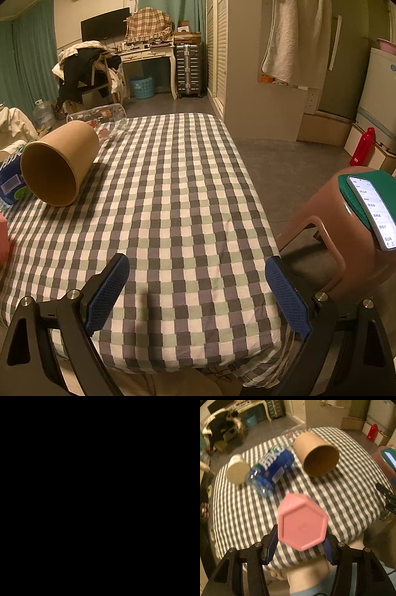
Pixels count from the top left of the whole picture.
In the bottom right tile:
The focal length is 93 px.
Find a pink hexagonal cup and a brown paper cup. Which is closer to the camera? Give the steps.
Pink hexagonal cup: at (302, 522), depth ≈ 8.2 cm
Brown paper cup: at (317, 455), depth ≈ 21.5 cm
Depths: 8.2 < 21.5
Answer: pink hexagonal cup
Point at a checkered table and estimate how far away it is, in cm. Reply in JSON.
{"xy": [347, 497], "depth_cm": 18.9}
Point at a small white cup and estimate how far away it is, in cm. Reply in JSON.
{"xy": [236, 469], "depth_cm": 18.6}
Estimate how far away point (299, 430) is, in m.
0.213
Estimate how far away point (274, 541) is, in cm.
8.7
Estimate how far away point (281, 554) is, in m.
0.161
